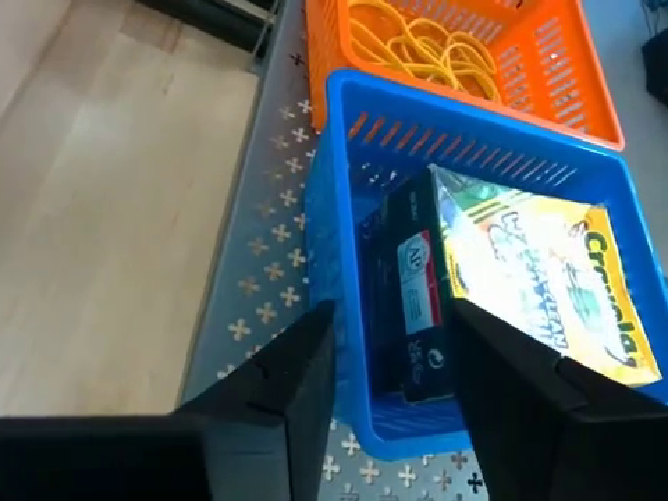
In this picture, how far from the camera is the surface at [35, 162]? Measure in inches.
10.9 inches
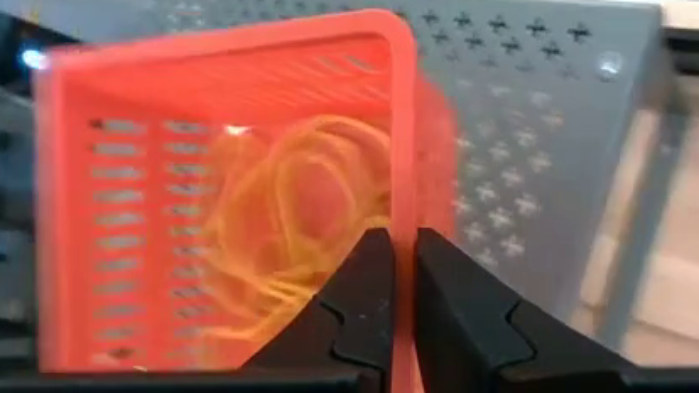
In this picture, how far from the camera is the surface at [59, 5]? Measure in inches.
93.6 inches
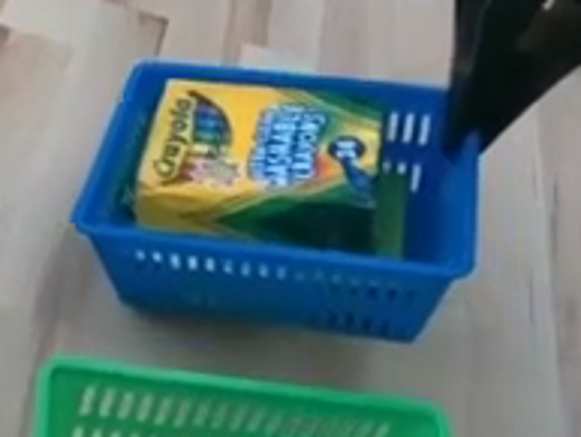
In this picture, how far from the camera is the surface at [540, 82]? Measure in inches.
16.8 inches
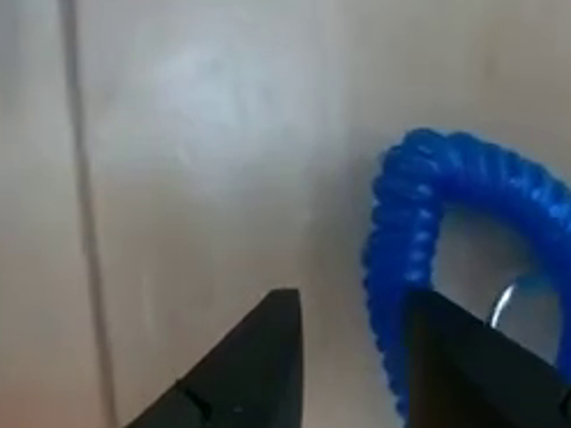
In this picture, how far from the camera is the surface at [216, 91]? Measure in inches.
4.7 inches
